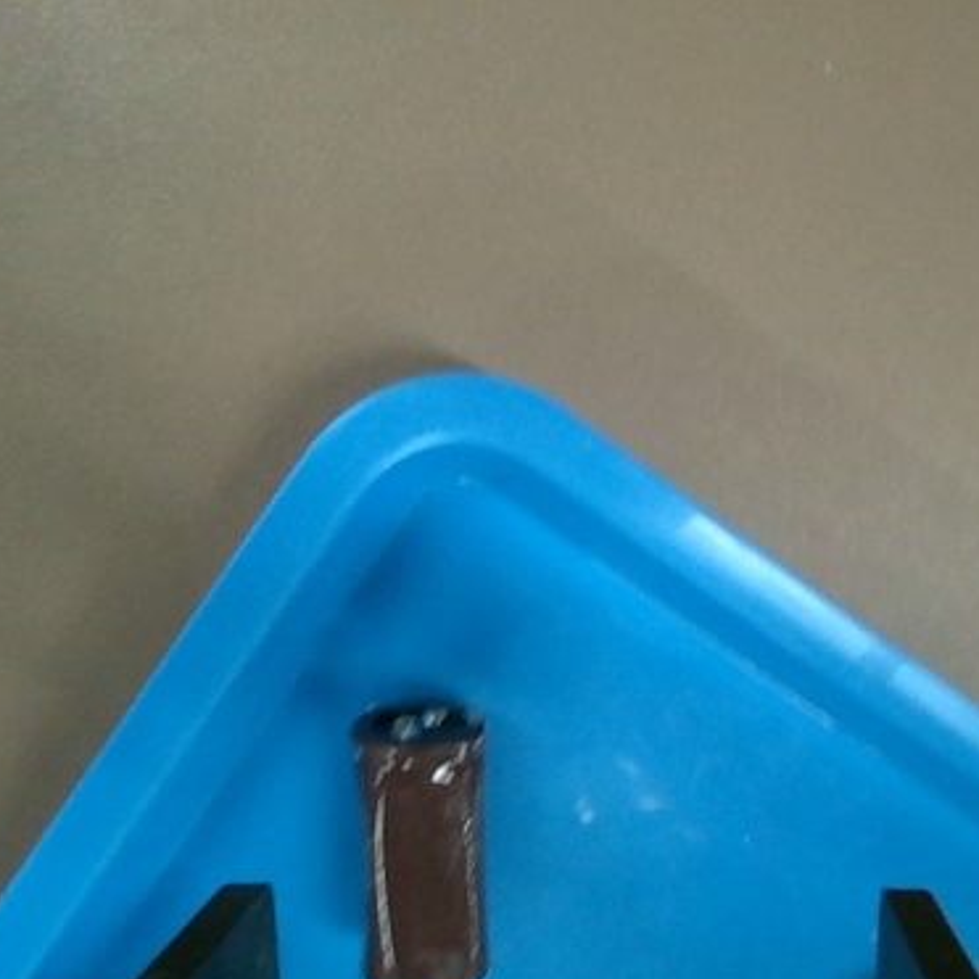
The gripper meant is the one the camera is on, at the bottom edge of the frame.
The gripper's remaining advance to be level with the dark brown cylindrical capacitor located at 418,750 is 52 millimetres.
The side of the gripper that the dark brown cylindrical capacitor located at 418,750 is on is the left.
